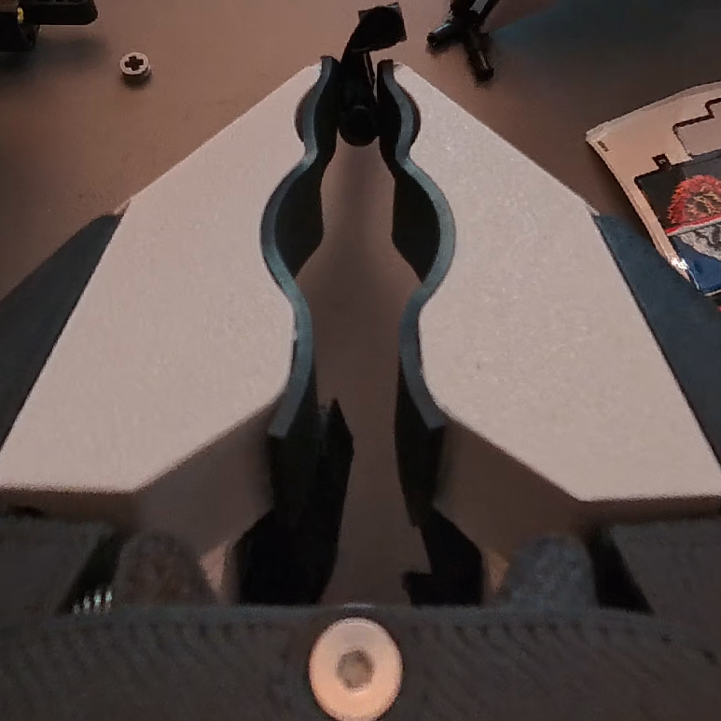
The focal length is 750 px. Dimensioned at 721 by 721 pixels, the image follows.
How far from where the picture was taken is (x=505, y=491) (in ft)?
0.235

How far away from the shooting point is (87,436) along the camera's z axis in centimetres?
7.3

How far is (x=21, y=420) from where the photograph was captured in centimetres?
7.4

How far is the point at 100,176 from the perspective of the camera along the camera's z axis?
0.593 ft

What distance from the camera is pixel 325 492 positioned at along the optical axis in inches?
6.56

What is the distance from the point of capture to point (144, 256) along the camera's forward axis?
8.8 centimetres

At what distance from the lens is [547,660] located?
0.187 feet
